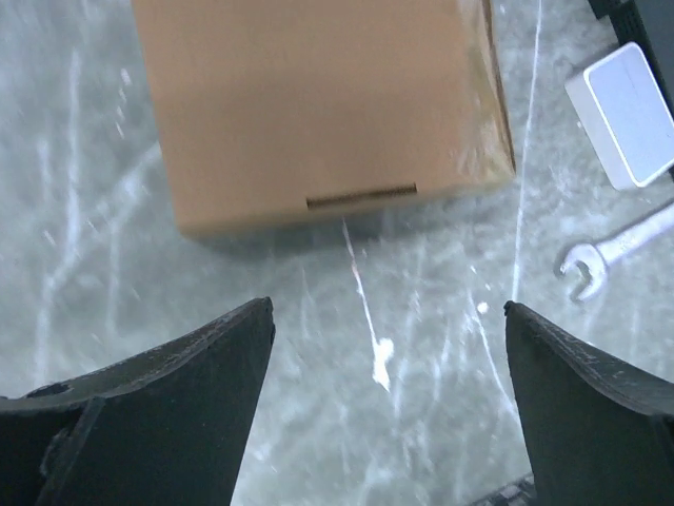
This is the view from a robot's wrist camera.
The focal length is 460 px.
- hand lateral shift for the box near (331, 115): left by 0.033 meters
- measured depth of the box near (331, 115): 0.227 meters
